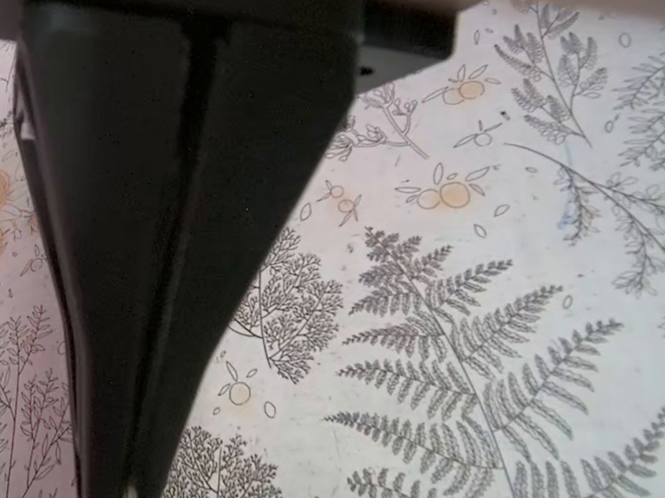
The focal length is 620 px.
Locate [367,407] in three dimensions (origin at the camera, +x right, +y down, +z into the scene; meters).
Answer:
(0.009, 0.056, 0.257)

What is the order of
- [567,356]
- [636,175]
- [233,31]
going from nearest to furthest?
1. [233,31]
2. [567,356]
3. [636,175]

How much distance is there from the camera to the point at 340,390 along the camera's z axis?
262 millimetres

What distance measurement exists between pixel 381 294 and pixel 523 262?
5.2cm

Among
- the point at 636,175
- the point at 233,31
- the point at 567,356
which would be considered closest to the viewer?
the point at 233,31

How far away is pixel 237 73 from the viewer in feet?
0.266

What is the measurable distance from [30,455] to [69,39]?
240mm

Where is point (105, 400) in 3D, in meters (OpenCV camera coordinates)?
(-0.033, 0.022, 0.088)

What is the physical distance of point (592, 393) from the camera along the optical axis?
25.6 cm

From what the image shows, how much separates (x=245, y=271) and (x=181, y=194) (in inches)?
0.55

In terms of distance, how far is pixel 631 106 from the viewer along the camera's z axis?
1.040ft

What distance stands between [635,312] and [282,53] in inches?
8.53

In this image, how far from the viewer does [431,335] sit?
0.270m

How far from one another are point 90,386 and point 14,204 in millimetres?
295

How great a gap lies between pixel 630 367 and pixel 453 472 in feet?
0.218

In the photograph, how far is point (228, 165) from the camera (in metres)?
0.084

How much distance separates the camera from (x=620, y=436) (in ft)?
0.814

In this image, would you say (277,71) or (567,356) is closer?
(277,71)

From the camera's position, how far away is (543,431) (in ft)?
0.821

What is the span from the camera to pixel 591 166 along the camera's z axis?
303mm

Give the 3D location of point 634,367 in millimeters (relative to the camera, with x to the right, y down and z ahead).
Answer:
(91, 36, 260)
